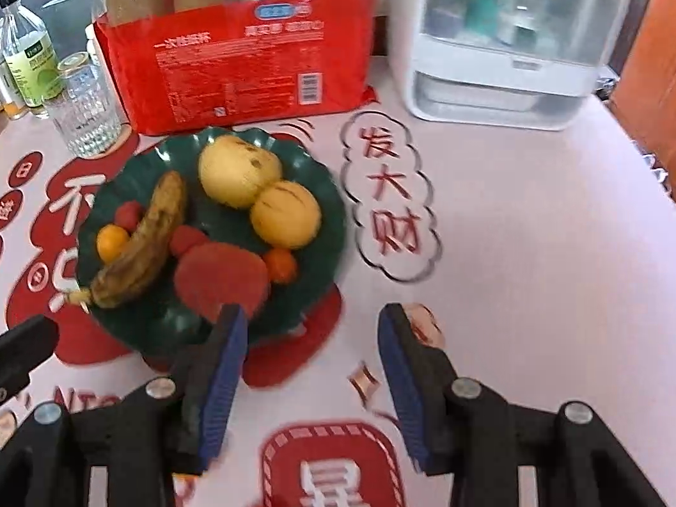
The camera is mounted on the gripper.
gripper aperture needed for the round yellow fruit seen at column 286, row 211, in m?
0.053 m.

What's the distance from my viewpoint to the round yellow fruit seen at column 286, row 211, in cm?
29.3 cm.

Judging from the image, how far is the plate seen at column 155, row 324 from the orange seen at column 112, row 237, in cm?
8.1 cm.

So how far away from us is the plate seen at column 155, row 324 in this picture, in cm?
27.5 cm.

